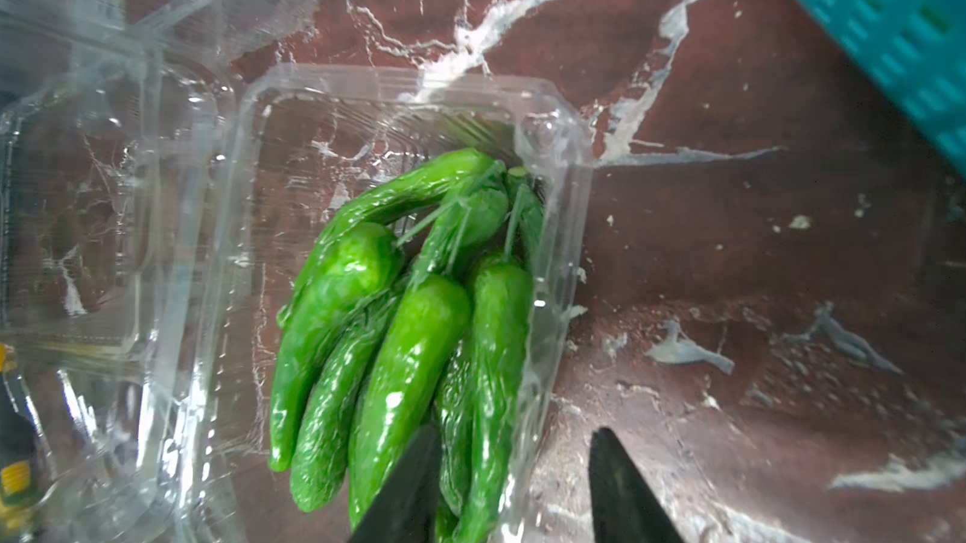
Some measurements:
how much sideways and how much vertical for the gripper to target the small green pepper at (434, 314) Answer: Left: 0.025 m and up: 0.006 m
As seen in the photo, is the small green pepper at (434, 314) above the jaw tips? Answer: Yes
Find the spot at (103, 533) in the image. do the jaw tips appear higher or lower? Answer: Higher
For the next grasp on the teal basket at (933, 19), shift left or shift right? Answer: Right
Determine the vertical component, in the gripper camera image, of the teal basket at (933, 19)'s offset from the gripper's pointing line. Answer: Up: 0.085 m
